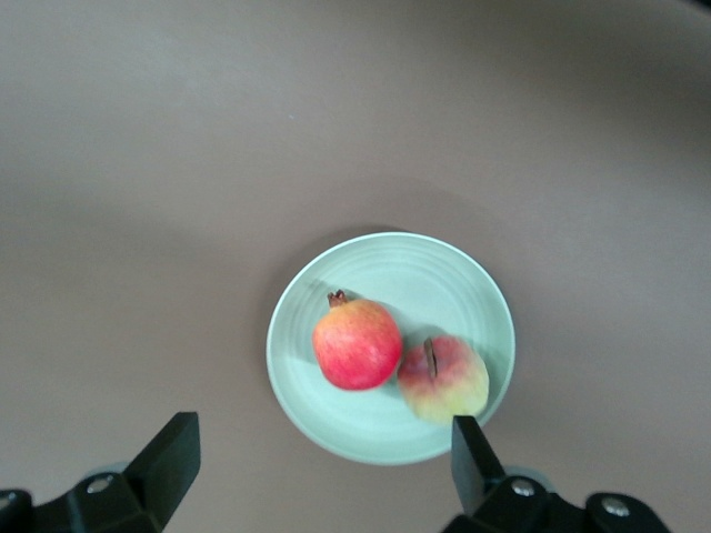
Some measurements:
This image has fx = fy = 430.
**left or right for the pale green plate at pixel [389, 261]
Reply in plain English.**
Confirmed: right.

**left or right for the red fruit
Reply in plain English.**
Confirmed: right.

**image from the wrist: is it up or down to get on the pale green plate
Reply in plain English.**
I'd say up.

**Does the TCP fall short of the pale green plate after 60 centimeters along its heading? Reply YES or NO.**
NO

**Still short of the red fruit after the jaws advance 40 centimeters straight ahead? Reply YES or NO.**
NO

